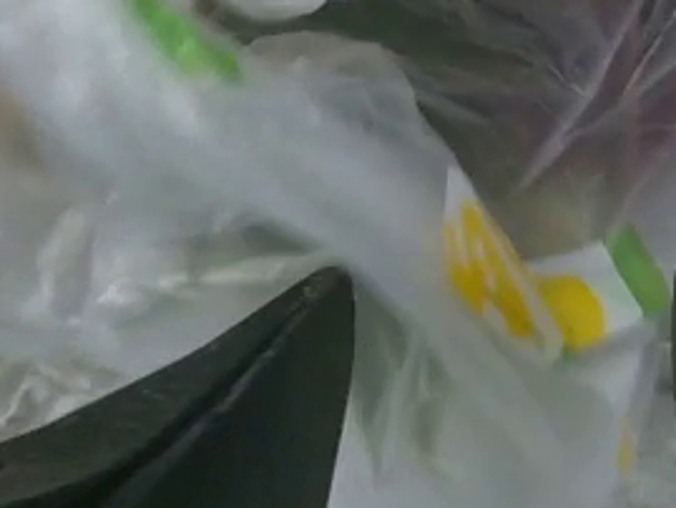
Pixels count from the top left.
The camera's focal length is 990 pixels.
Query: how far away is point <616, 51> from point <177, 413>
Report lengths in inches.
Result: approximately 6.2 in
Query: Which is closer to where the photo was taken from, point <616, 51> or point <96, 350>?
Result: point <616, 51>
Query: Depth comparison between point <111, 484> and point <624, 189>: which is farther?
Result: point <624, 189>
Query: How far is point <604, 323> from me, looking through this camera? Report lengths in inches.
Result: approximately 6.8 in
